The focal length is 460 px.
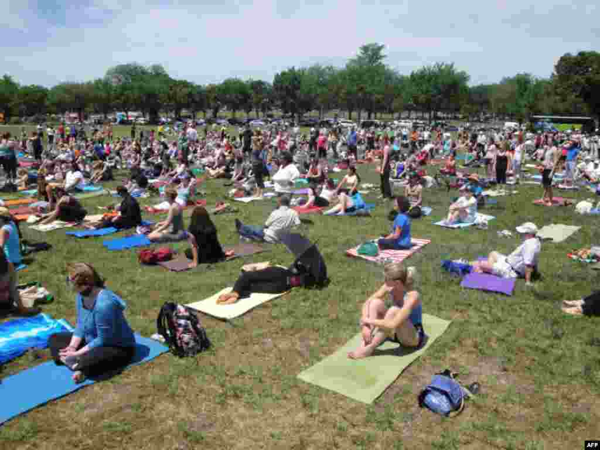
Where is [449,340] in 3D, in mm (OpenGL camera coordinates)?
(1852, -1432, -5656)

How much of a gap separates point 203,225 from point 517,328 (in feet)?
17.5

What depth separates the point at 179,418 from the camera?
4.23 meters

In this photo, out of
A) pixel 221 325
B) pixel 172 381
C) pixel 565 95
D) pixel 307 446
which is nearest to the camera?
pixel 307 446

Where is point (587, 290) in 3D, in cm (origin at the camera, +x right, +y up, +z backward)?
(451, -103, -717)

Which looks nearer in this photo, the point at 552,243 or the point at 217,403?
the point at 217,403

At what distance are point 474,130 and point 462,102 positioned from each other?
27.7 metres

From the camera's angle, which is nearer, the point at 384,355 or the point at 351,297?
the point at 384,355

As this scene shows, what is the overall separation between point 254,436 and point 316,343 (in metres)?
1.76

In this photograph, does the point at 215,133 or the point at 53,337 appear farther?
the point at 215,133

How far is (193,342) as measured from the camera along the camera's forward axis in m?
5.29

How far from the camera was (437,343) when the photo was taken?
5.59m

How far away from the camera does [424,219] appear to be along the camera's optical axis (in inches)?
480

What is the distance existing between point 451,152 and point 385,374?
19199mm

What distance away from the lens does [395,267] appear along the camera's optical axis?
511cm

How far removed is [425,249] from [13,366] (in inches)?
288

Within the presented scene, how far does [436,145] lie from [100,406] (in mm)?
28235

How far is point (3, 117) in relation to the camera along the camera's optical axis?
212ft

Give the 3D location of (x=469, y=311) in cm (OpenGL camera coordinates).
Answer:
(240, -122, -647)

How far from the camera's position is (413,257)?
8.96m

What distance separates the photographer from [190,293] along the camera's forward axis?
714cm

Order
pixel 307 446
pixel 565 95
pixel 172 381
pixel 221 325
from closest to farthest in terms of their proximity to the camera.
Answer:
1. pixel 307 446
2. pixel 172 381
3. pixel 221 325
4. pixel 565 95

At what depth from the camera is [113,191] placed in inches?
632
